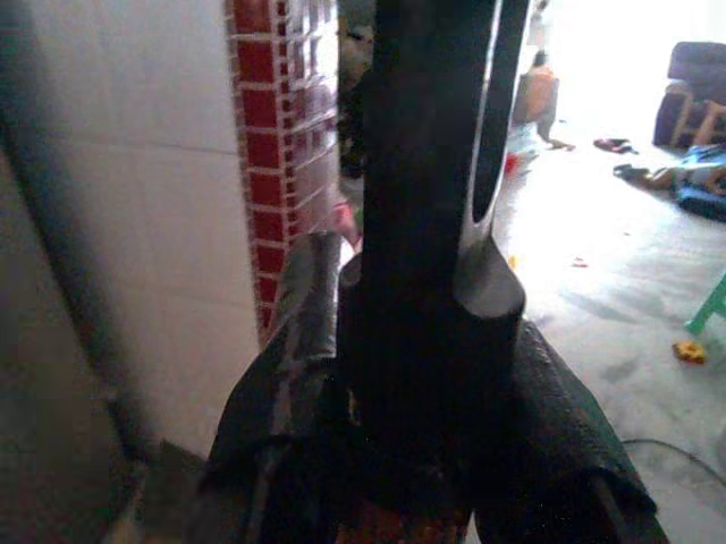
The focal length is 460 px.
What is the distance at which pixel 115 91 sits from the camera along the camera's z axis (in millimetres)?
580

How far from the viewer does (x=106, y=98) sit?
1.937 feet

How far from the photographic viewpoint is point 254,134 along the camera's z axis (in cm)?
53.3

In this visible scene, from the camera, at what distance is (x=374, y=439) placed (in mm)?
63

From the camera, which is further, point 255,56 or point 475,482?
point 255,56

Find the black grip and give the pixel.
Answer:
(425, 228)

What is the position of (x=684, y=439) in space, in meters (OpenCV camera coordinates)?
(0.780, 0.416, 1.129)

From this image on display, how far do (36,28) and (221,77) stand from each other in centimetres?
27.2

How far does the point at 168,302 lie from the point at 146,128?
283 mm

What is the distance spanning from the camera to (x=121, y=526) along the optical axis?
85.3cm

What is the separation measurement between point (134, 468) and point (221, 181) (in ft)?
2.31

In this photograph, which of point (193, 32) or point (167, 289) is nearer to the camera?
point (193, 32)

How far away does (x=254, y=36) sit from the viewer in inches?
18.72

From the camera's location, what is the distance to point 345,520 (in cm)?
6.8

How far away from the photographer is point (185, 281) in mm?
704

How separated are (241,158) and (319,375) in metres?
0.53

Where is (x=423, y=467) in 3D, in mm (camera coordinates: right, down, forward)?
(8, 27, 62)

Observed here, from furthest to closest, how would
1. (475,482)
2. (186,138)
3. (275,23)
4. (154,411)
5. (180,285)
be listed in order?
(154,411), (180,285), (186,138), (275,23), (475,482)
